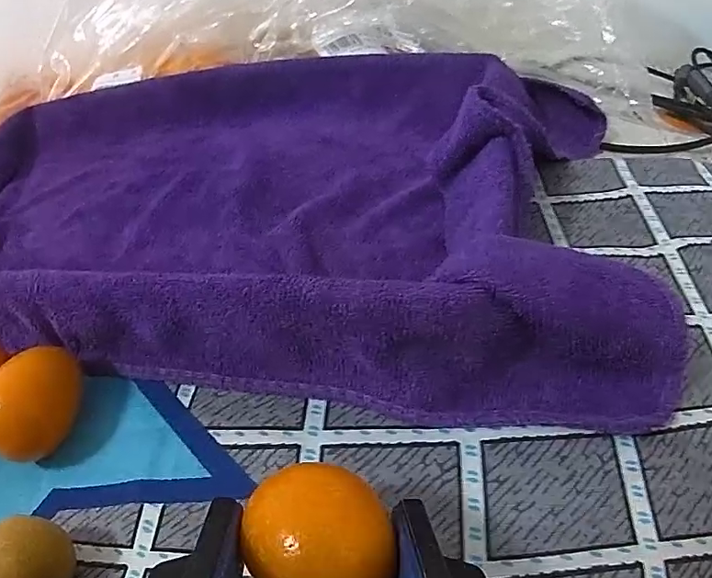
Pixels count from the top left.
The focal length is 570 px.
Query: What's the camera depth reading for pixel [695, 108]? A rough figure will do. Spell it out.
Result: two hundred ninety-five millimetres
Query: Tell me the distance from the camera to pixel [543, 58]. A rough figure will do. Spell it out.
Result: three hundred forty-four millimetres
Query: Which one is less deep in the scene, pixel [55, 425] or pixel [339, 1]?
Result: pixel [55, 425]
